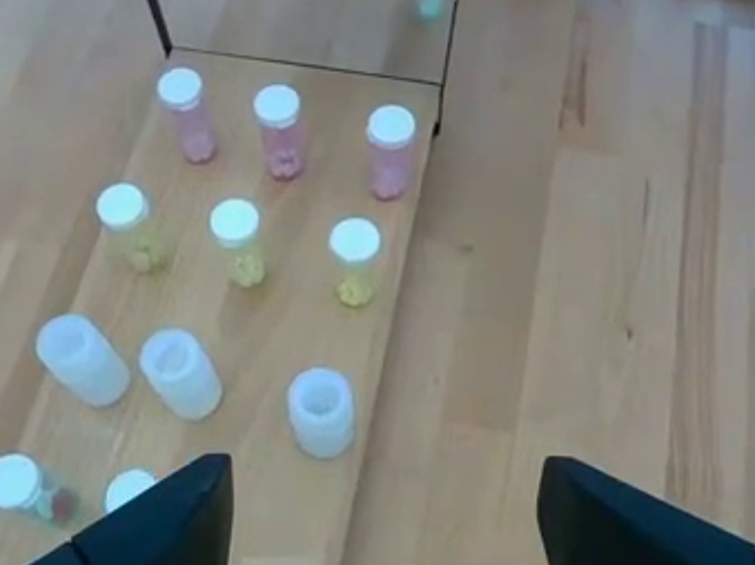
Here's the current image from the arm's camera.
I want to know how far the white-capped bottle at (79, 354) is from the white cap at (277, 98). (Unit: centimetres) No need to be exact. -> 19 centimeters
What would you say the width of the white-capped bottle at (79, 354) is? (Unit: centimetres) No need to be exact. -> 3 centimeters
